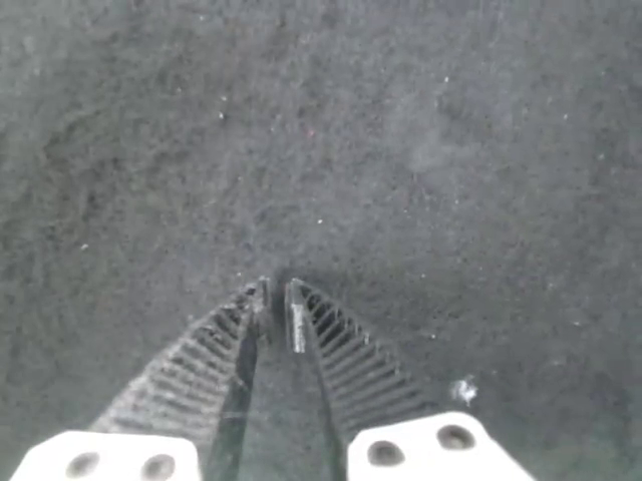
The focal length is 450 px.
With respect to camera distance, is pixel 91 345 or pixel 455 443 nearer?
pixel 455 443

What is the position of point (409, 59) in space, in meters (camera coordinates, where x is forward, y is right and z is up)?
(0.114, 0.023, 0.043)

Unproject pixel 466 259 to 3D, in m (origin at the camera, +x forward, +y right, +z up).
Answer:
(0.120, 0.040, -0.007)

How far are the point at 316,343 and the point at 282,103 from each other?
6.0 cm

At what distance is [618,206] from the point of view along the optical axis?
0.12 metres

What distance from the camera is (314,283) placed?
122mm

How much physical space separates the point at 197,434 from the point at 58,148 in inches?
3.32

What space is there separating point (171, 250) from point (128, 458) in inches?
2.36

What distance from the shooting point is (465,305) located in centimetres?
12.2

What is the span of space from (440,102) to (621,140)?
4.6cm

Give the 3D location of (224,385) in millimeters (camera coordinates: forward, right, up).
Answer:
(89, -18, -30)

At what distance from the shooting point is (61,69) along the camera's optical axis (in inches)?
4.59

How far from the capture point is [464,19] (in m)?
0.11

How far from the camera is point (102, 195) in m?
0.12

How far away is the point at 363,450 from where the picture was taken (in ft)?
0.24

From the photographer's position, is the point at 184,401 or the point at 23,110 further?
the point at 23,110

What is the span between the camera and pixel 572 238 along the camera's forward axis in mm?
118

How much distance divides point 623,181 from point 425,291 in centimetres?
5.7

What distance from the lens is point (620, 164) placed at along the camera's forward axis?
11.6 cm

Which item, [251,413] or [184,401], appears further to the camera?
[251,413]
